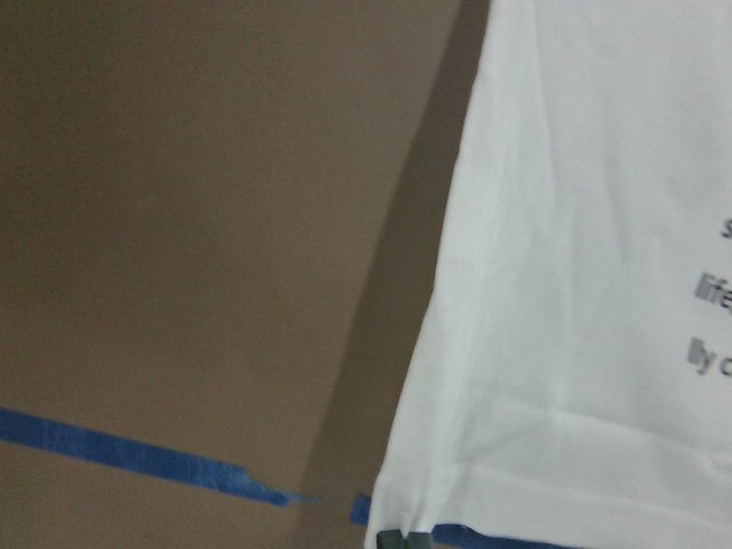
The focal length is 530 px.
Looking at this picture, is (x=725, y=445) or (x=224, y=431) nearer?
(x=224, y=431)

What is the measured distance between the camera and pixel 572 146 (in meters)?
0.173

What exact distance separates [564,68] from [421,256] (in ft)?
0.248

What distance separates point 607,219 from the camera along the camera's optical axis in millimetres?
179

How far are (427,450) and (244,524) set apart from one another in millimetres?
64

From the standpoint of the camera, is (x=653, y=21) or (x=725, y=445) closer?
(x=653, y=21)

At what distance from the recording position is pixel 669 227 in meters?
0.182

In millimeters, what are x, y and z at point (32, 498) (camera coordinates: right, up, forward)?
(-103, -68, 162)

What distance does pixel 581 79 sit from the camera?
17.1 centimetres

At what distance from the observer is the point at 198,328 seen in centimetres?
16.3

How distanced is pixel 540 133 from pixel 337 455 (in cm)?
12.3

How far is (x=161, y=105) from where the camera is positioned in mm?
154

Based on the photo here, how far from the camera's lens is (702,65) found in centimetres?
17.7

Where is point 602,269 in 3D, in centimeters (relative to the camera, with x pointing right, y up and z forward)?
(8.0, 0.3, 18.1)

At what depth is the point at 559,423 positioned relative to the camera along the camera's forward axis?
0.185m

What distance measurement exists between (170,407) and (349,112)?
0.106 metres

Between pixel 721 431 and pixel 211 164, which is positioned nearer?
pixel 211 164

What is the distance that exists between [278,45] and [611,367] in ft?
0.500

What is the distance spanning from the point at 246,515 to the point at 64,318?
0.273ft

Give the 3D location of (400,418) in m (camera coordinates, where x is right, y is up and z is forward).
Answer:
(0.011, -0.044, 0.167)

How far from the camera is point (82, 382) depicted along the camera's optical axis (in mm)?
160
